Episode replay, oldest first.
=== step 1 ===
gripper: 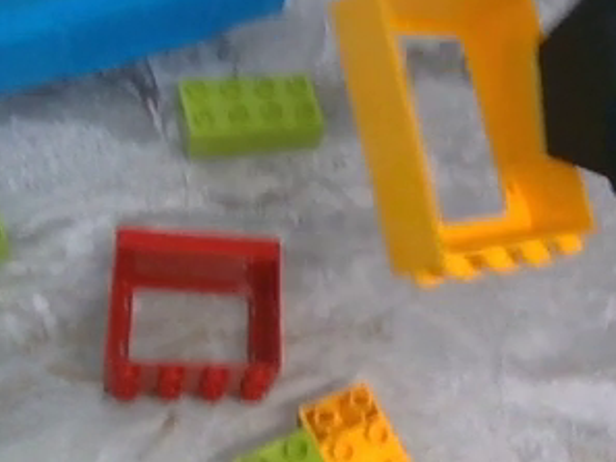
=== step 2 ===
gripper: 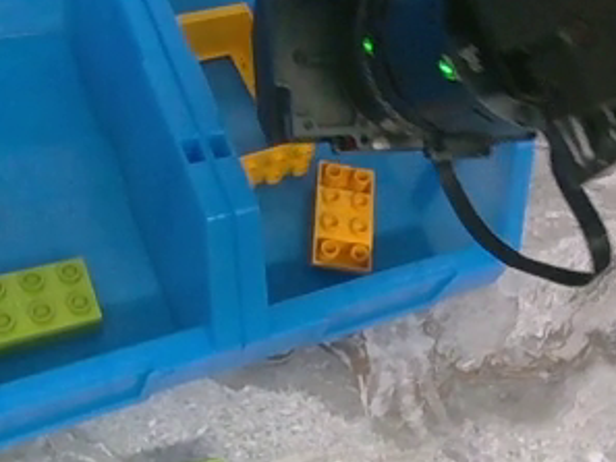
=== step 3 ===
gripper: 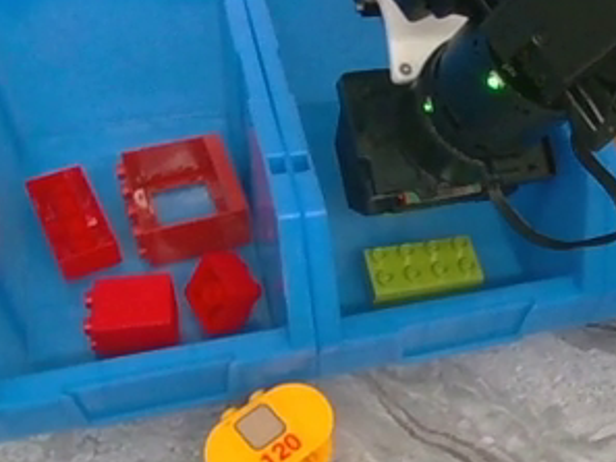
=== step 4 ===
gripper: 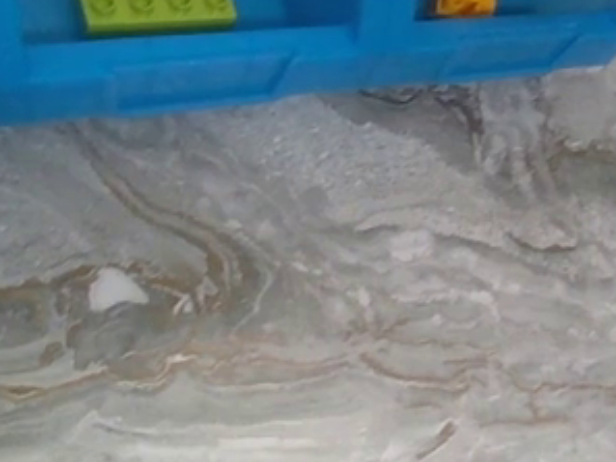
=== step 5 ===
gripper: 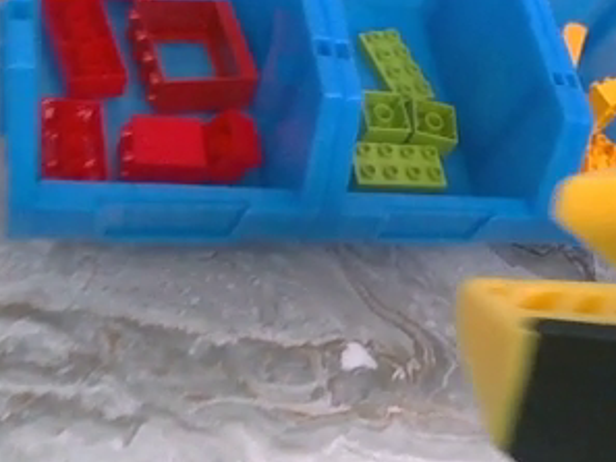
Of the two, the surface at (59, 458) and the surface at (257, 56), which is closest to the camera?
The surface at (59, 458).

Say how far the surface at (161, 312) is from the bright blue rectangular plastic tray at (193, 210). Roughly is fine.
~0.06 m.

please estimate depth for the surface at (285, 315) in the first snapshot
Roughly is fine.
~0.36 m.

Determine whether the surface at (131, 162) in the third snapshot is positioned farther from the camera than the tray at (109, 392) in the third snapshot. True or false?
True.

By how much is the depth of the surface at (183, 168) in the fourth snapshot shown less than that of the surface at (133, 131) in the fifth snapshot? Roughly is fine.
0.09 m.

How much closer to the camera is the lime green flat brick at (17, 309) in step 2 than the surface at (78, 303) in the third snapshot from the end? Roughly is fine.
0.08 m.

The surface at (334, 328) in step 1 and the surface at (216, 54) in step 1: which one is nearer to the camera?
The surface at (334, 328) in step 1.

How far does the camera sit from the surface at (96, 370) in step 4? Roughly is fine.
~0.33 m.

